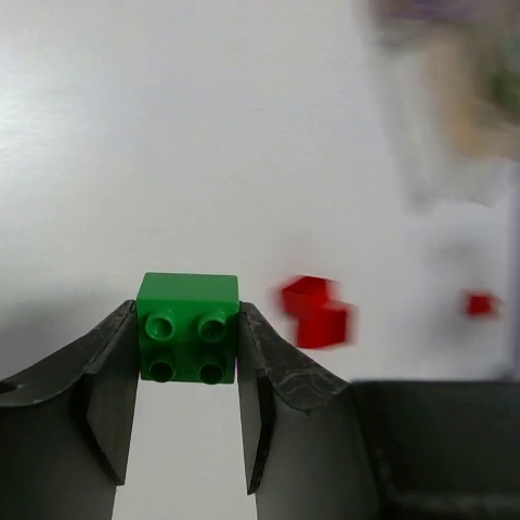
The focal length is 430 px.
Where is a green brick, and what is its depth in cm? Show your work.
Position in the image: (186, 336)
Endpoints: (184, 382), (188, 275)
Size in pixels = sqrt((188 - 184)^2 + (382 - 275)^2) = 107 px
Physical size: about 3.5 cm
Distance = focal length * physical size / size in pixels = 430 * 3.5 / 107 = 14.1 cm
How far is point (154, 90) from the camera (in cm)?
26.8
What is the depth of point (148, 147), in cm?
26.8
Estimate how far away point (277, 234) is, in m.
0.347
